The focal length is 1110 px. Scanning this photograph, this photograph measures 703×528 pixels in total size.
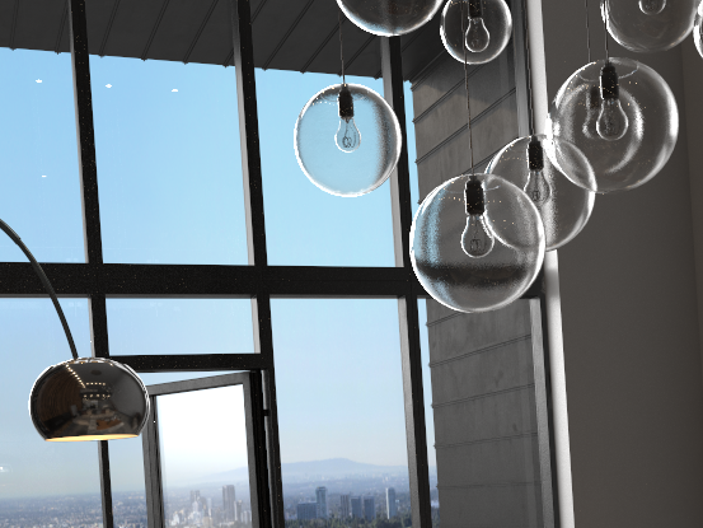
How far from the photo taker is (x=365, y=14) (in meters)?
2.31

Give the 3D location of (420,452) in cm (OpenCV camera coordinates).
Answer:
(38, 104, 615)

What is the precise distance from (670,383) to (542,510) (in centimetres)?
109

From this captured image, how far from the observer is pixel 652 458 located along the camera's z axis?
6463 millimetres

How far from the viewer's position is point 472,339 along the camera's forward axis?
21.4 ft

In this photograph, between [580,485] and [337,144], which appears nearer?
[337,144]

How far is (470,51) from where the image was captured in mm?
2691

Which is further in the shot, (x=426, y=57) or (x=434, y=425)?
(x=426, y=57)

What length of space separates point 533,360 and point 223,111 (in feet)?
7.38

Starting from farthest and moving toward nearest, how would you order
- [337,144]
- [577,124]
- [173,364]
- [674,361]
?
[674,361], [173,364], [337,144], [577,124]

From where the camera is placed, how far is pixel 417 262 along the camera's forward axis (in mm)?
1956

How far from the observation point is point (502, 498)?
638 centimetres

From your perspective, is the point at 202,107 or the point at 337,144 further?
the point at 202,107

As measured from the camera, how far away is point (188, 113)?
6211mm

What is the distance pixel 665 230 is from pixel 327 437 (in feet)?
7.95

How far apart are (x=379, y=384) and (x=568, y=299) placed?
3.98 feet

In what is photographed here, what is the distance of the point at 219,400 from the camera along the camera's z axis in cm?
615

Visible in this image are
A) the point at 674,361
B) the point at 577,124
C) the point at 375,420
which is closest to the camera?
the point at 577,124

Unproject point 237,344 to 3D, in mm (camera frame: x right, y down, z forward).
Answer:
(-613, 429, 6032)

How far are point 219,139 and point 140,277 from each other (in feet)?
2.99

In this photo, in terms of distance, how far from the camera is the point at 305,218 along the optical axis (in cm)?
631

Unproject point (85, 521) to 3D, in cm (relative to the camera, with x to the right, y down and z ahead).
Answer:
(-135, 129, 557)

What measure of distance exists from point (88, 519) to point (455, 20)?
12.4 ft
